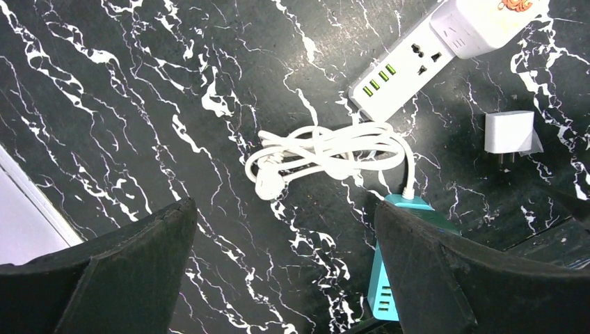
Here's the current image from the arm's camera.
If the wrist camera were aimed at the power strip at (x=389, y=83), which way should it pan to aim at the plug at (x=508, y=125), right or left? Return JSON.

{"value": "right"}

In the camera image, does the plug fail to be on the gripper's right? Return JSON.

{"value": "no"}

To bring the power strip to the middle of the view, should the viewport pan left or right? Return JSON.

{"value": "right"}

